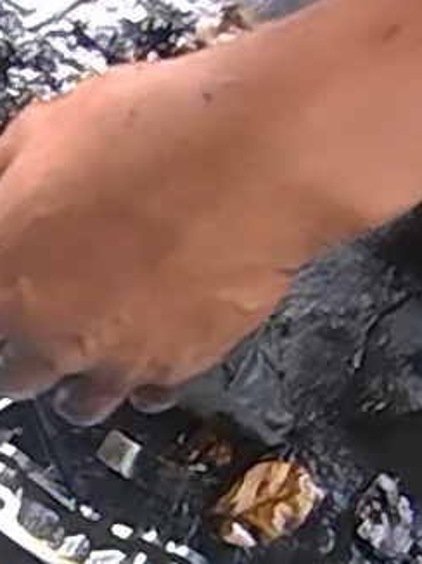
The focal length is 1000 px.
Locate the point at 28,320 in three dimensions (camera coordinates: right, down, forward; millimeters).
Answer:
(-48, 10, 263)

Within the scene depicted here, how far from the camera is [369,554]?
692mm

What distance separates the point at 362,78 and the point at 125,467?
1.711 feet

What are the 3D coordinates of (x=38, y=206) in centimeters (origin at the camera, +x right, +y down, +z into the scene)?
(-4.3, -1.9, 25.1)

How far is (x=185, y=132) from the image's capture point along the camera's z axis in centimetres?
23.1

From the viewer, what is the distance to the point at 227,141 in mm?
228

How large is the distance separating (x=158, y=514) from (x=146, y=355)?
44.8cm

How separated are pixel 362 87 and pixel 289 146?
2.0 centimetres

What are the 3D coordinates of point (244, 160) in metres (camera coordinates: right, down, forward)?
(0.007, -0.027, 0.227)

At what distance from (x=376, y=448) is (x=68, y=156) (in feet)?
1.684

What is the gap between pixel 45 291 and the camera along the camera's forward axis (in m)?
0.258

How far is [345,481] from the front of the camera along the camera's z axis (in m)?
0.707

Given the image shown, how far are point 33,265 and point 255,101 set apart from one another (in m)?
0.072

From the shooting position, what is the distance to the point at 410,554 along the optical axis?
0.690m

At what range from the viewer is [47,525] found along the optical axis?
1.660ft

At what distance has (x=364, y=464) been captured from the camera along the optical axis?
711 mm

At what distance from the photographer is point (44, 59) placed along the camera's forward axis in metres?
0.805
